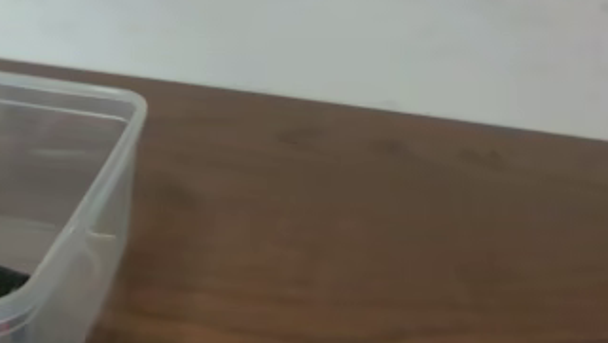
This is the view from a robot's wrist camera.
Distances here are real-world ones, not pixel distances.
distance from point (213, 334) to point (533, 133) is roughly 42.8 cm
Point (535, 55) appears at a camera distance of 60.4 cm.
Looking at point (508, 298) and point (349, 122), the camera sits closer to point (508, 298).
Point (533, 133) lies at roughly 63.3 cm from the camera.
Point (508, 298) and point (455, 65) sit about 28.0 cm from each other.
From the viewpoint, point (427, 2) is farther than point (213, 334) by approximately 24.6 cm.
